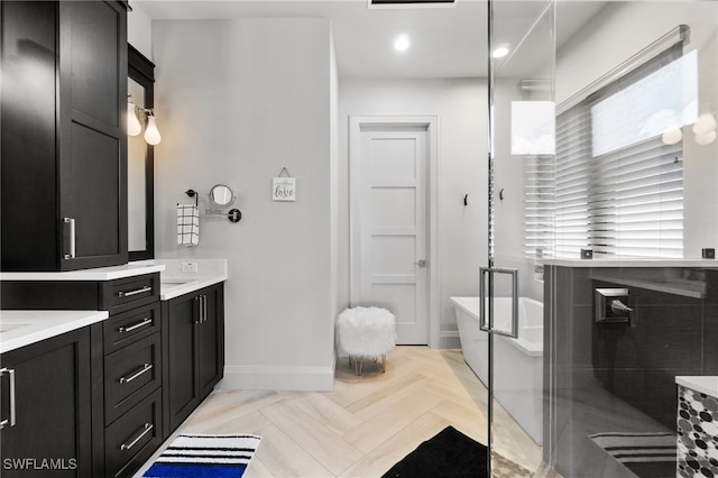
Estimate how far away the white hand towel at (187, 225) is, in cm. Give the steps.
Edge pixels: (187, 204), (187, 245)
Physical size ≈ 31.0 cm
Size in pixels = 245 - 204 = 41 px
Focal length ≈ 340 px
Distance from the camera = focal length * physical size / size in pixels = 340 * 31.0 / 41 = 257.1 cm
